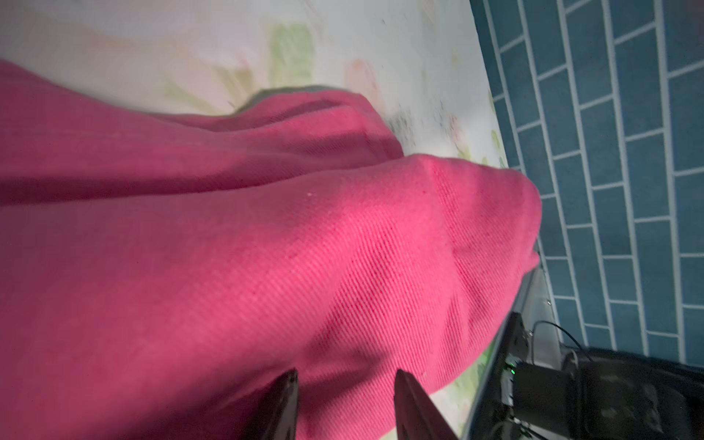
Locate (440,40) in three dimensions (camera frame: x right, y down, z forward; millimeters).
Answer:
(101, -189, 257)

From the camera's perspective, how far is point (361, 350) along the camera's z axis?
97 mm

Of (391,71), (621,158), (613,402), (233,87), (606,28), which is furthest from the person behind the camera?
(621,158)

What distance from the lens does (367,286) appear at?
0.097 meters

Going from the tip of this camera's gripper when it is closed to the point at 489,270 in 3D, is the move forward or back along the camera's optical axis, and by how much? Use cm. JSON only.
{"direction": "forward", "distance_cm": 3.6}

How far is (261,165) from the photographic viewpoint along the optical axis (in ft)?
0.333

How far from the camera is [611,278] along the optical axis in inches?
18.49

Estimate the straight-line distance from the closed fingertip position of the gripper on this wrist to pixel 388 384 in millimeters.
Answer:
19

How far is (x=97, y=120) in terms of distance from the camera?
0.077 metres

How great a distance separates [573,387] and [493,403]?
0.279 feet

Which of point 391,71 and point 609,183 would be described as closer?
point 391,71

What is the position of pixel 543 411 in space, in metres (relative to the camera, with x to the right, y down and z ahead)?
(0.222, 0.183, 0.272)

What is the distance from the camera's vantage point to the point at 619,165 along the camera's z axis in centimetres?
39.3

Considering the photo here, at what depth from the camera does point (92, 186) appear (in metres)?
0.074

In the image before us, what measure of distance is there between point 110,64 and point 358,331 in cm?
12.6

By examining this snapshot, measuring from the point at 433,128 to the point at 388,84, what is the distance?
6.9 cm

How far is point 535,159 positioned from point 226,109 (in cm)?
53.6

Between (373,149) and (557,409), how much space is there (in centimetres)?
32.7

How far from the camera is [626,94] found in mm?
355

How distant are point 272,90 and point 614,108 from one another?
51.4cm

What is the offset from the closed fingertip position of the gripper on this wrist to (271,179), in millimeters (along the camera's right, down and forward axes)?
(-31, -72, 8)

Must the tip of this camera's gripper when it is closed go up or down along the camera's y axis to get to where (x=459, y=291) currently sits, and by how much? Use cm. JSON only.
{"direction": "up", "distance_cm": 2.3}

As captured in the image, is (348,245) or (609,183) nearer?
(348,245)

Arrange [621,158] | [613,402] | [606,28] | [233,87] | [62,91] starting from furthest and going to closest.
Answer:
[621,158] > [606,28] > [613,402] > [233,87] > [62,91]

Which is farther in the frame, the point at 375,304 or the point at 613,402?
the point at 613,402

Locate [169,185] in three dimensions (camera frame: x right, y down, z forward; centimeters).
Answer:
(-5.9, -1.6, 8.4)

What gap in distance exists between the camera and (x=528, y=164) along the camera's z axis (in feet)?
1.516
